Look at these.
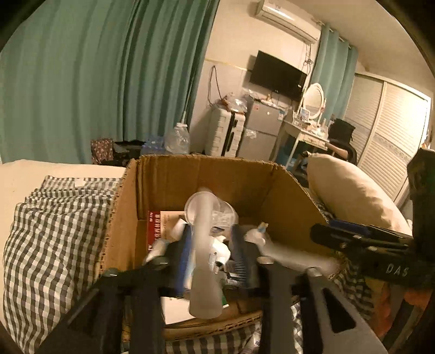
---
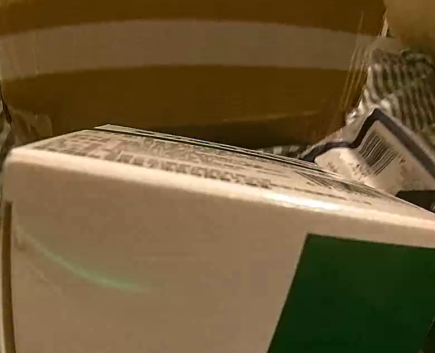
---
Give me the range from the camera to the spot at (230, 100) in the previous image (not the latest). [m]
1.603 m, roughly.
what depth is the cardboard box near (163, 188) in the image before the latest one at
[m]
Roughly 0.275 m.
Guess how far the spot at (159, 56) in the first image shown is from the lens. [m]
Somewhere near 1.347 m.
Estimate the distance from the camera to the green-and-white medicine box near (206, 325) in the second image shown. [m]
That's 0.055 m.
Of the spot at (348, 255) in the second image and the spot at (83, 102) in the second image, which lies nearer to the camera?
It's the spot at (348, 255) in the second image.
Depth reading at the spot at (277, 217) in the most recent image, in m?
The camera is 0.053 m from the spot at (277, 217) in the most recent image.
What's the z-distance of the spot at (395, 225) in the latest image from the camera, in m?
0.055 m or so.
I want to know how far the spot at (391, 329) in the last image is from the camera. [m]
Estimated at 0.060 m.
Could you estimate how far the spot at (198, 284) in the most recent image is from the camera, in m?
It's about 0.053 m away.
